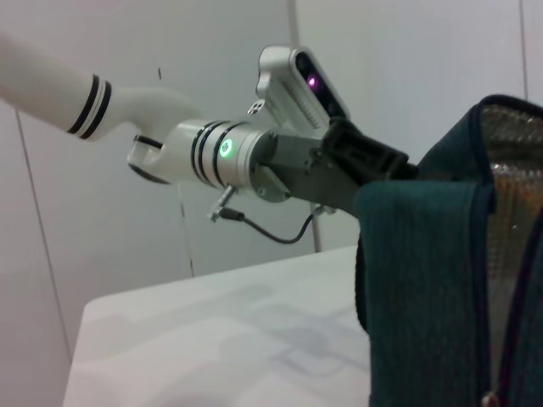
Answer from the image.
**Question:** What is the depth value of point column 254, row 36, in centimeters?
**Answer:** Estimated at 137.9 cm.

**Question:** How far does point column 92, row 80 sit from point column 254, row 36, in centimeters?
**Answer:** Somewhere around 103.5 cm.

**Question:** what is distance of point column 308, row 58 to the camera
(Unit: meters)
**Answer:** About 0.358 m from the camera.

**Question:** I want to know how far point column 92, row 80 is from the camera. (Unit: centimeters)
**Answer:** The depth is 41.0 cm.

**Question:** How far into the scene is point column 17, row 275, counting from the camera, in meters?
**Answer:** Roughly 1.402 m.

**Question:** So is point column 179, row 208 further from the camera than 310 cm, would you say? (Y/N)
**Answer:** N

